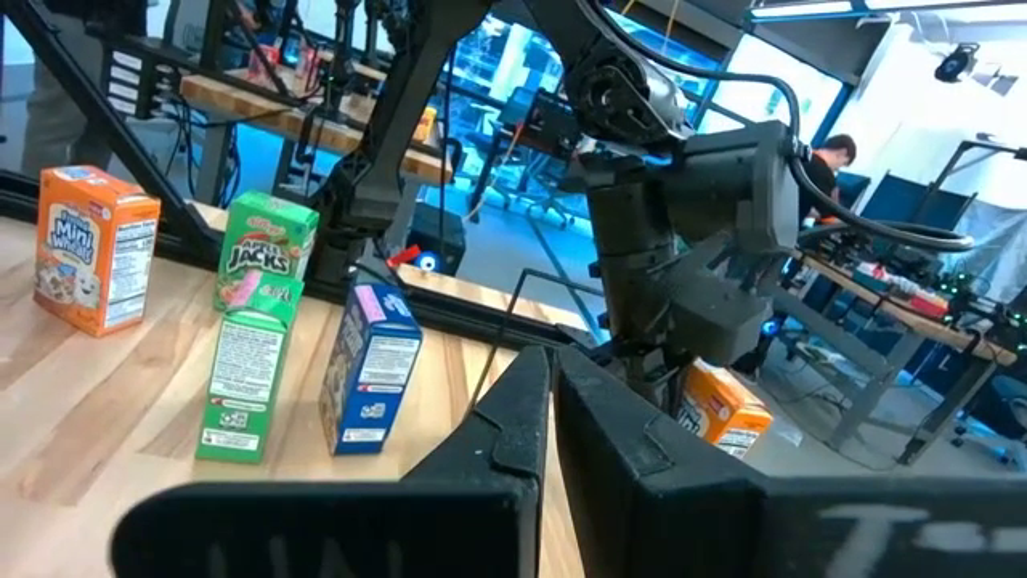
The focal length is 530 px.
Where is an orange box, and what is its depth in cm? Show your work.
Pixel: (98, 211)
Endpoints: (88, 332), (102, 170)
Apparent span = √((102 - 88)² + (332 - 170)²) = 163 px
Physical span ≈ 13.4 cm
Depth = focal length × physical span / apparent span = 530 × 13.4 / 163 = 43.6 cm
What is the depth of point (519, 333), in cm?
72.2
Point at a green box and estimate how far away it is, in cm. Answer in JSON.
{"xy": [259, 321], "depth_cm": 33.4}
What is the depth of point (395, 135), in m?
0.561
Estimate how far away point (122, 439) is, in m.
0.359
